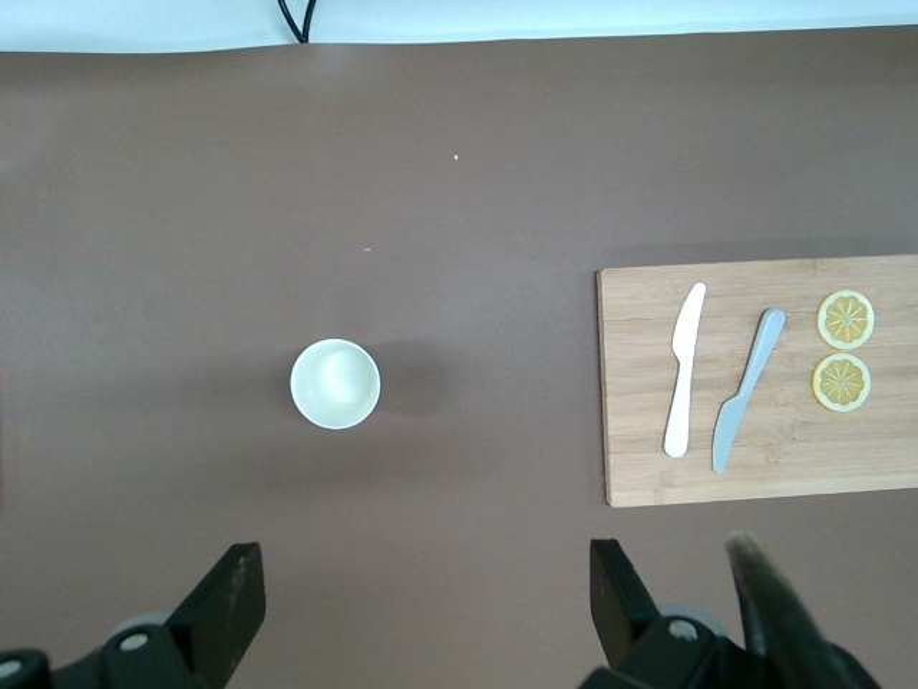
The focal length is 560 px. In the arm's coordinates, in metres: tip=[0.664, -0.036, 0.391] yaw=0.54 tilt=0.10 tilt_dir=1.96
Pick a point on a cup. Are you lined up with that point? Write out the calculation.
Cup: at (333, 376)
Where the gripper would land: (442, 401)
Offset right in the image ≈ -0.107 m
Offset up in the image ≈ 0.027 m
Image right, in the arm's axes = (cos(yaw), sin(yaw)) = (cos(0.54), sin(0.54)) = (0.858, 0.514)
Image up, in the arm's axes = (-sin(yaw), cos(yaw)) = (-0.514, 0.858)
Move = offset right · image right + offset up · image up = -0.107 · (0.858, 0.514) + 0.027 · (-0.514, 0.858) = (-0.106, -0.032) m
Target = tip + move = (0.664, -0.036) + (-0.106, -0.032) = (0.558, -0.068) m
Distance to move = √((-0.106)² + (-0.032)²) = 0.111 m
Lined up (within 0.02 m)? 0.111 ≥ 0.02, so no
